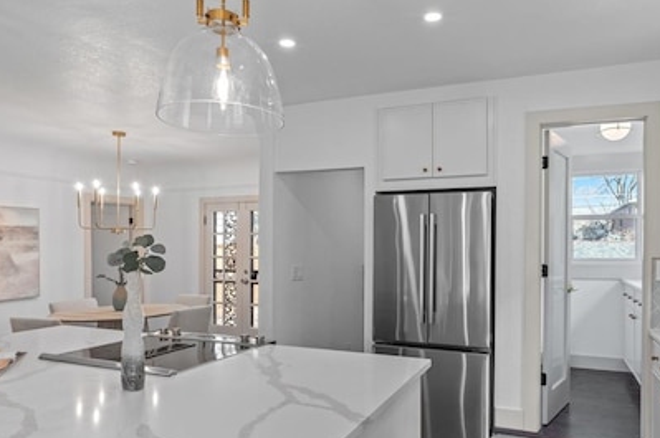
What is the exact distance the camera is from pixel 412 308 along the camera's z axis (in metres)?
3.33

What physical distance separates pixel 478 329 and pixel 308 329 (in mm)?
1754

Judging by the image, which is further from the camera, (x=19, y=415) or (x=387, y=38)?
(x=387, y=38)

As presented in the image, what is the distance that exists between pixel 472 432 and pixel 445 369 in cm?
44

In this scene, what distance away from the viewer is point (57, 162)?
6.19m

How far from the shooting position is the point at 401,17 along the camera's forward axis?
7.94 feet

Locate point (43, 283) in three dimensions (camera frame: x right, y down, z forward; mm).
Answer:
(-3312, 772, 5930)

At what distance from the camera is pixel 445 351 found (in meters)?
3.20

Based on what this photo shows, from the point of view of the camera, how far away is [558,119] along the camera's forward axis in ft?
9.99

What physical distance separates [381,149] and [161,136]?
2786mm

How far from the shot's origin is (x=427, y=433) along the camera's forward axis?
3.20 metres

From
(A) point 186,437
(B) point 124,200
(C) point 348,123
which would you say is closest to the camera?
(A) point 186,437

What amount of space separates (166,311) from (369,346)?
259 cm

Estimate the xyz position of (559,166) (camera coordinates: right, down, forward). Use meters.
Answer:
(1.77, -0.40, 3.51)

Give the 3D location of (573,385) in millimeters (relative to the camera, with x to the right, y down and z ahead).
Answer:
(2270, 1554, 4156)

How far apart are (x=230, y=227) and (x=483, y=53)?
5.00 meters

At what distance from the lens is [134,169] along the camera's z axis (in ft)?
24.3

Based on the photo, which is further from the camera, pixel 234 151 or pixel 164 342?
pixel 234 151

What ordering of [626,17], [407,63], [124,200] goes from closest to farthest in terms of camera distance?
1. [626,17]
2. [407,63]
3. [124,200]

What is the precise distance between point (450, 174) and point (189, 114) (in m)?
2.08

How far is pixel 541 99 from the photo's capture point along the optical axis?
3.11 meters

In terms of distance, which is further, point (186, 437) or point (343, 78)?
point (343, 78)

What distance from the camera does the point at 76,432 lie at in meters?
1.24
